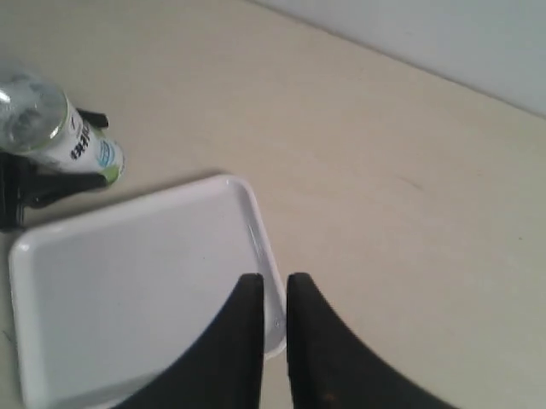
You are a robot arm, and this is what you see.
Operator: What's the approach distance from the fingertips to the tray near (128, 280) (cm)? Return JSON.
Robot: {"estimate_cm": 27.3}
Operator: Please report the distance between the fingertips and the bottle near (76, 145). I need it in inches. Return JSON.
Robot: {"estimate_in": 11.9}
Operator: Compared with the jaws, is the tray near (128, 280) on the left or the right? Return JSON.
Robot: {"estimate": "left"}
